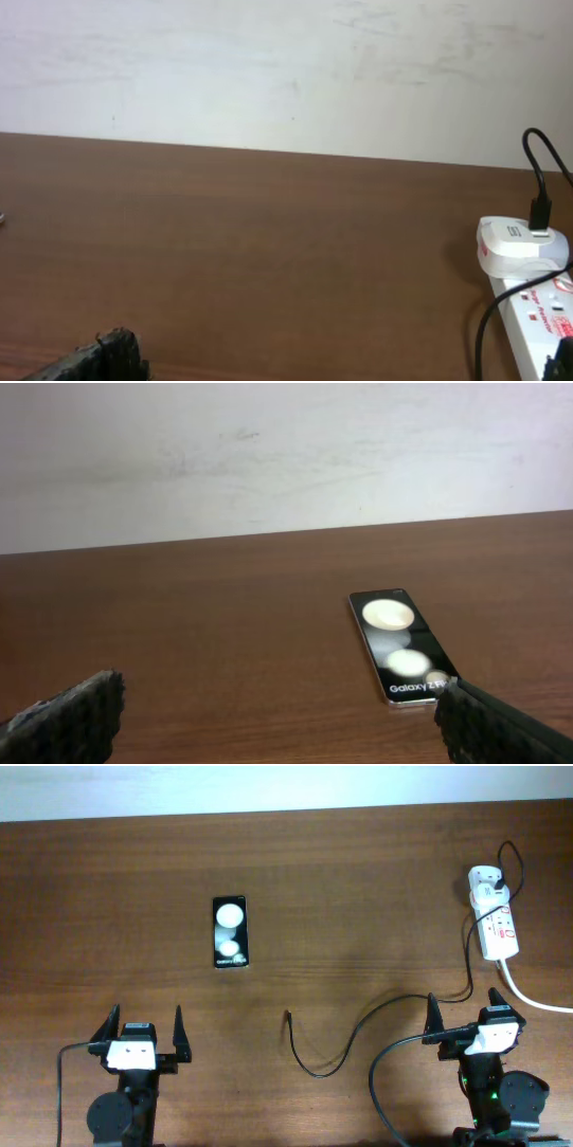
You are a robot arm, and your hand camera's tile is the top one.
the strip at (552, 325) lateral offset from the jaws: Right: 147 millimetres.
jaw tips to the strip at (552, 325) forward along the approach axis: 174 millimetres.
